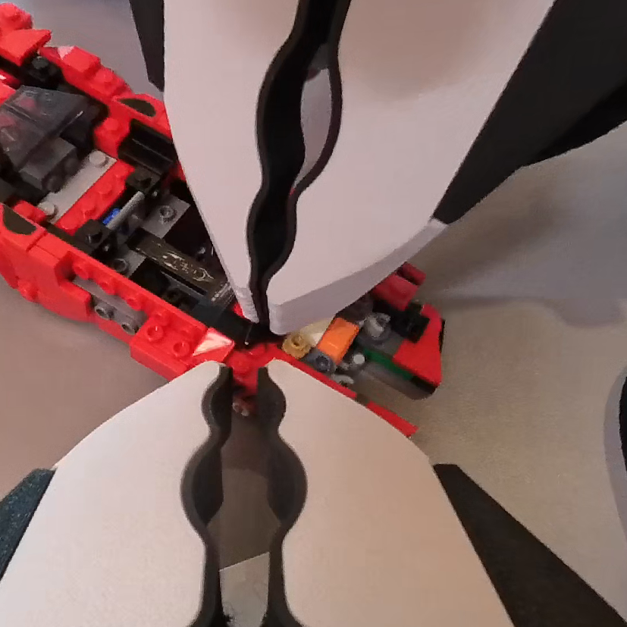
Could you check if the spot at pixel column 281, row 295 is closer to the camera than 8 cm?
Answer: nope
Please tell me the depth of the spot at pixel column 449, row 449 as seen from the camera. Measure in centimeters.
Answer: about 17.6 cm
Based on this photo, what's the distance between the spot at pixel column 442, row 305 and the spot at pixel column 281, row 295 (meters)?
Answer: about 0.086 m
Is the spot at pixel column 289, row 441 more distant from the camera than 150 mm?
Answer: nope
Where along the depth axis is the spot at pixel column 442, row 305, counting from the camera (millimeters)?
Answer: about 204 mm
